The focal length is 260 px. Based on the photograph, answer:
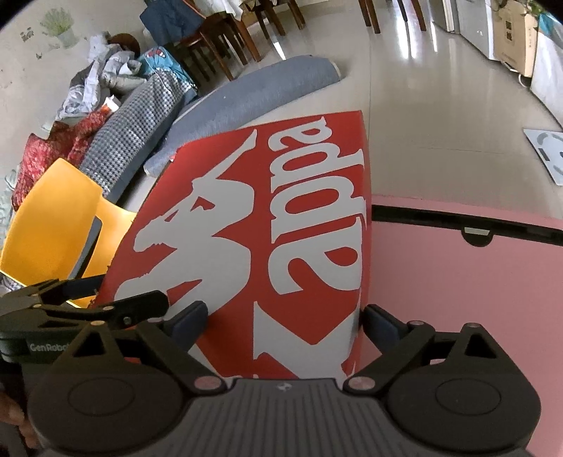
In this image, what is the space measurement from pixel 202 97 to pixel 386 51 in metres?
1.095

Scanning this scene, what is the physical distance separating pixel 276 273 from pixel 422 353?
0.297 feet

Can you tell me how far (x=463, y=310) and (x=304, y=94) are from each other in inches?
44.14

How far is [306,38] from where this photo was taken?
1.642m

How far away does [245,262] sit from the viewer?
15.4 cm

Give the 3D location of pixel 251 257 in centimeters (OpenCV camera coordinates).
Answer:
(-1.9, 0.9, 15.5)

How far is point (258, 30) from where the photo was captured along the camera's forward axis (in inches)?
89.35

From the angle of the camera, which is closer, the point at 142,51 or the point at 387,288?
the point at 387,288

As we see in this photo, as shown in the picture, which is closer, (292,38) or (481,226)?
(481,226)

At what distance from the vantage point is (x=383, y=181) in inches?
24.71

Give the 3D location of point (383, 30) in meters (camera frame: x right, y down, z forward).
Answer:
(0.715, -1.522, 1.311)

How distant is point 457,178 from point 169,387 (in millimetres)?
713

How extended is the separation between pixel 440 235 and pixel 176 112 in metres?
1.577

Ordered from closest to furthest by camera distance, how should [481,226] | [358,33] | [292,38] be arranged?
1. [481,226]
2. [358,33]
3. [292,38]

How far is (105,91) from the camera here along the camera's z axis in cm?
104.3

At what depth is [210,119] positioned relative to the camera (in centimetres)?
105.2

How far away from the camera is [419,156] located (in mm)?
625

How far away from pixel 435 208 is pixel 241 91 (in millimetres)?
1163

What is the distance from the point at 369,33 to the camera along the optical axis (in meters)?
1.332

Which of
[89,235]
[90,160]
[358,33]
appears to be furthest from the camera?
[358,33]

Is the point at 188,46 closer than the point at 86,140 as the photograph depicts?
No

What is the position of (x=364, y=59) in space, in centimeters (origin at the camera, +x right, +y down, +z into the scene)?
(42.3, -95.6, 107.6)

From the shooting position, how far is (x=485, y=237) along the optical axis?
213mm
